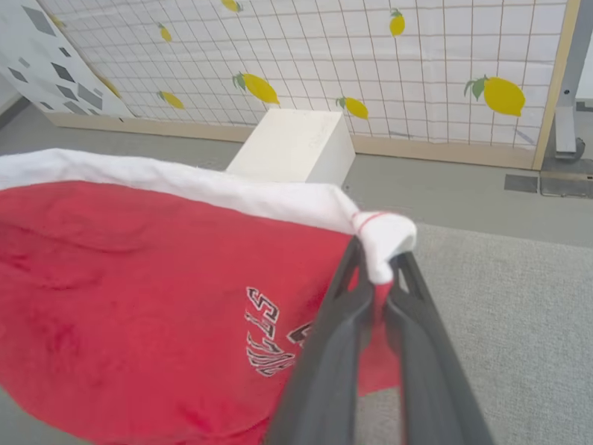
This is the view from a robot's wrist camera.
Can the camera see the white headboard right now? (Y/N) N
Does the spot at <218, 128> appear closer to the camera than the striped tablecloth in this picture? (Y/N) I'd need a view that shows the striped tablecloth, and this one doesn't.
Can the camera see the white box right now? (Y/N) Y
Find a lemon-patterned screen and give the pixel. <372, 39>
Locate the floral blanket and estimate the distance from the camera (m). This photo doesn't show any floral blanket.
